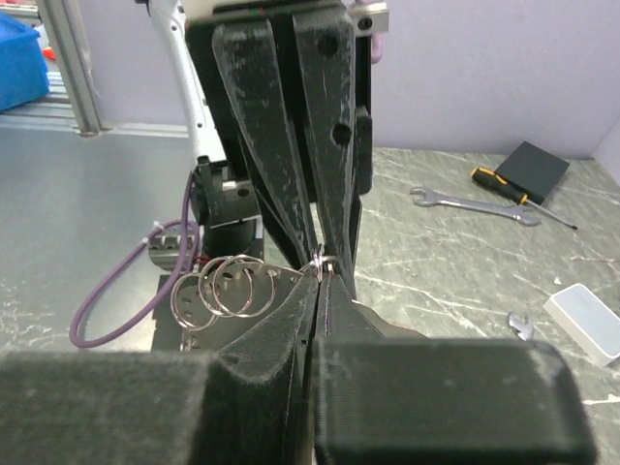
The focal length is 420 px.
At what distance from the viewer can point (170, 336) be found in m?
0.485

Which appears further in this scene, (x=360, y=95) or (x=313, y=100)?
(x=360, y=95)

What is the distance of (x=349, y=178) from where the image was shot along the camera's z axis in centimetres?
17.0

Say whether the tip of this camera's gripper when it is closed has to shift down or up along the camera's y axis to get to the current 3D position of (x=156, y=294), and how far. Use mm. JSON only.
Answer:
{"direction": "down", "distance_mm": 56}

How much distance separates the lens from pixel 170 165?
69.7 cm

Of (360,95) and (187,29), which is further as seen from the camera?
(360,95)

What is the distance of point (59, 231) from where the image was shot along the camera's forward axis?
57.9 centimetres

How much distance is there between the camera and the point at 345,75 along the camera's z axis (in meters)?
0.155

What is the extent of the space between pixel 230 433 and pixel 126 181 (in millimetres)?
682

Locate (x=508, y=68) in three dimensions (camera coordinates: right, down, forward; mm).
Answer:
(355, -294, 724)

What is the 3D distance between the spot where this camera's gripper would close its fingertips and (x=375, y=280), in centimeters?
43.6

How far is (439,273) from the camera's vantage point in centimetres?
59.1

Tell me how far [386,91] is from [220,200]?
0.421m

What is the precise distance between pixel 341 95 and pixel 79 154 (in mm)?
660

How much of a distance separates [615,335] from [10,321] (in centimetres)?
72.9

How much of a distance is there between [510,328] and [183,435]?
58.4 centimetres

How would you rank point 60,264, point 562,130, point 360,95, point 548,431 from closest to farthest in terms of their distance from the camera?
point 548,431
point 360,95
point 60,264
point 562,130

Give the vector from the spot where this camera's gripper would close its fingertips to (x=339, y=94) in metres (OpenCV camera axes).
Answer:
(0.006, -0.070, 0.008)

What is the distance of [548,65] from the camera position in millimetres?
724

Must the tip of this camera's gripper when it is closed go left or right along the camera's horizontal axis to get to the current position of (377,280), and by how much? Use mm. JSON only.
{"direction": "right", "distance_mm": 88}

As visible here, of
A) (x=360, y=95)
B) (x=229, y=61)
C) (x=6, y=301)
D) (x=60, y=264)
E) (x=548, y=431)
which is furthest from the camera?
(x=60, y=264)

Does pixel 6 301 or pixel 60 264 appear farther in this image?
pixel 60 264

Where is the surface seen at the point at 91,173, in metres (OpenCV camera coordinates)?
(-0.333, -0.090, 0.664)

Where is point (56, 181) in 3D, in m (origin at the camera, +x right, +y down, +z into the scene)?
(-0.374, -0.075, 0.646)

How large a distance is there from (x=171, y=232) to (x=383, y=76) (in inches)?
17.19

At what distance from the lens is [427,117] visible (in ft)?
2.589

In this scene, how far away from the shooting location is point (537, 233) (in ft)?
2.199
